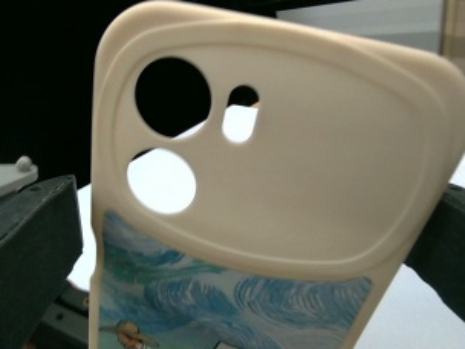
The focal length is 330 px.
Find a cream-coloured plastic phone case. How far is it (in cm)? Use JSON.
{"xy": [260, 268], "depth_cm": 9.0}
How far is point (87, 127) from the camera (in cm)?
134.9
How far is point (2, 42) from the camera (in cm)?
107.7
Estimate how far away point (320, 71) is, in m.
0.074
